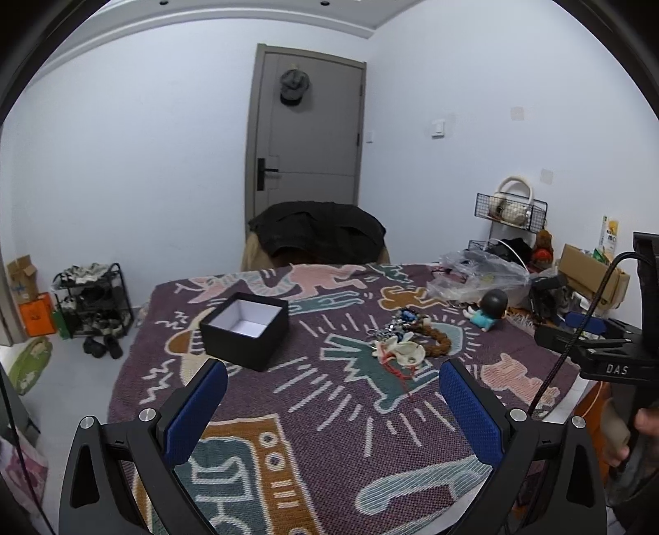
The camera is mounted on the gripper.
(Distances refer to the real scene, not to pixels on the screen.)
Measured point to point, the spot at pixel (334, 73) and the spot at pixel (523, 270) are 1.93 m apart.
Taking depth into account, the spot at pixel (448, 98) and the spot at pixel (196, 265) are 1.95 m apart.
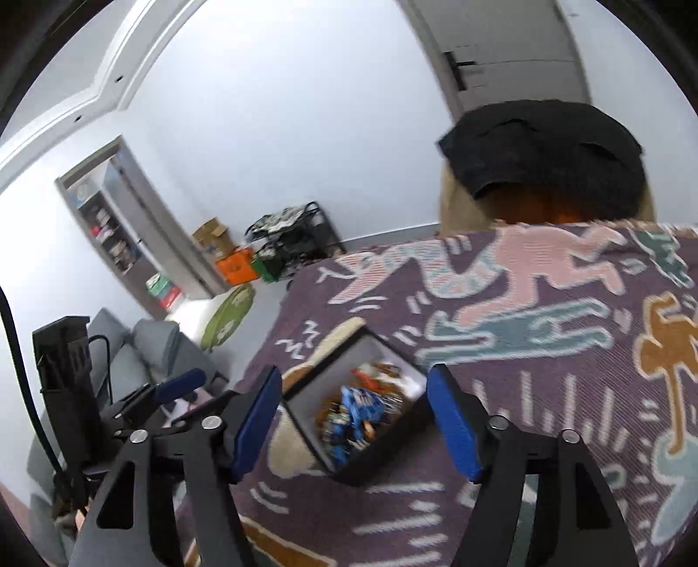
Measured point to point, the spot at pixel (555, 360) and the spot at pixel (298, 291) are 0.41 m apart.
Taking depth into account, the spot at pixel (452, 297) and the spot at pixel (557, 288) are 0.14 m apart.
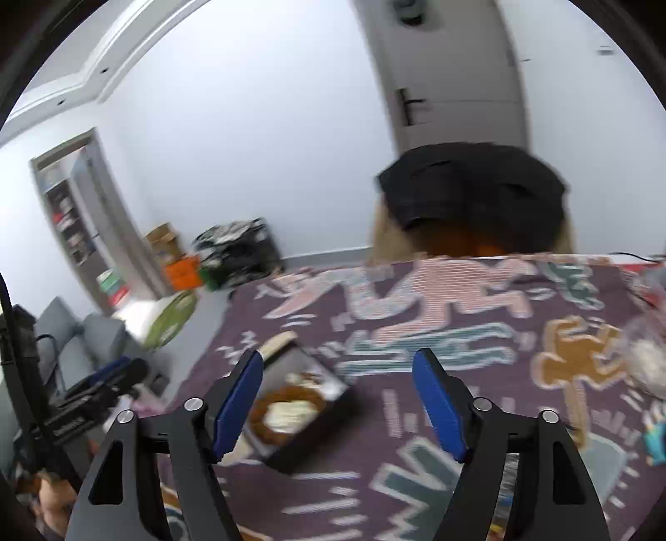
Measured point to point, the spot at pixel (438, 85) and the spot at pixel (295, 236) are 1.45 m apart.
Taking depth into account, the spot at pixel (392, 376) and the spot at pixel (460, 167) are 0.48 m apart.
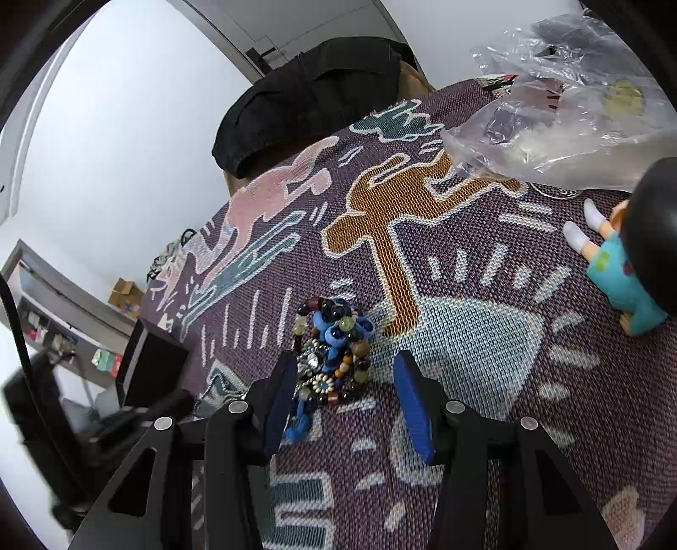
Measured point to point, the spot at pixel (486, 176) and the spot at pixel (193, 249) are 0.47 m apart.
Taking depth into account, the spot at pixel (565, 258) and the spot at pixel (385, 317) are 0.12 m apart.
